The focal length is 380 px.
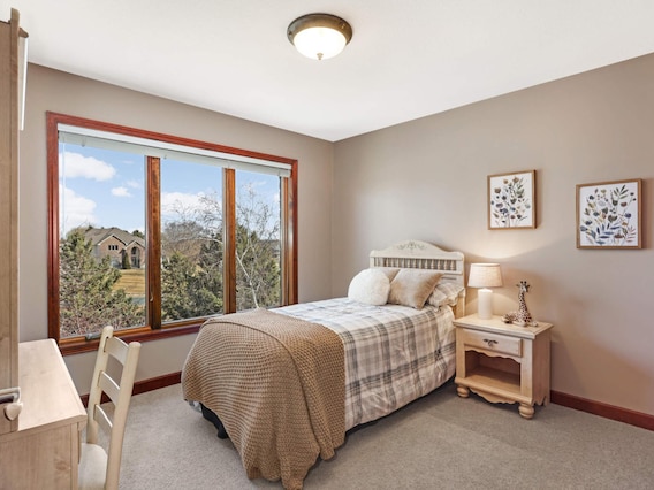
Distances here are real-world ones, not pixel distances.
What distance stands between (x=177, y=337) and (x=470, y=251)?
284 cm

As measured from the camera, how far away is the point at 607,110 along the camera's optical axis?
2770 millimetres

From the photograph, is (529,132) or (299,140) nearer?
(529,132)

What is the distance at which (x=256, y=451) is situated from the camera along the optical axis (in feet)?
6.46

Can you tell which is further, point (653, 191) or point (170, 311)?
point (170, 311)

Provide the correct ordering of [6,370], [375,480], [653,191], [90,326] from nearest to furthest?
[6,370] → [375,480] → [653,191] → [90,326]

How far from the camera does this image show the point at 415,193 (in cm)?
396

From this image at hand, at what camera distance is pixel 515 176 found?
3.21m

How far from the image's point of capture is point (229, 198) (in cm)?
388

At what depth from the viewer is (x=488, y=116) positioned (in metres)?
3.38

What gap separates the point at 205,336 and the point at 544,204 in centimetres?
283

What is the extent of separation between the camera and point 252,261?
4112 millimetres

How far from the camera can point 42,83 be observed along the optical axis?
2726 millimetres

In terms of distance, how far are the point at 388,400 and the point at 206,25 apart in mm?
2659

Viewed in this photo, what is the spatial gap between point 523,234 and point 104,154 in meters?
3.58

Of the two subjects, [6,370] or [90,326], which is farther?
[90,326]

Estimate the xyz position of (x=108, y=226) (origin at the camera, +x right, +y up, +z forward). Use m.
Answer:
(-1.83, 0.16, 3.14)

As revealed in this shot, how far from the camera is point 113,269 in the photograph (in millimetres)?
3173

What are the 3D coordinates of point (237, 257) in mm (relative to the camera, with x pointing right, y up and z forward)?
(-942, -127, 3959)

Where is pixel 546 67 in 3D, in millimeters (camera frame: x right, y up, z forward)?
(1607, 1303, 2759)

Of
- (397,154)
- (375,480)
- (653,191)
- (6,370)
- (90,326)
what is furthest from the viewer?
(397,154)

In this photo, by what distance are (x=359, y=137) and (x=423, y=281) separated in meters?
2.05

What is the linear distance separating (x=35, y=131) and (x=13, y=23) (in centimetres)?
211
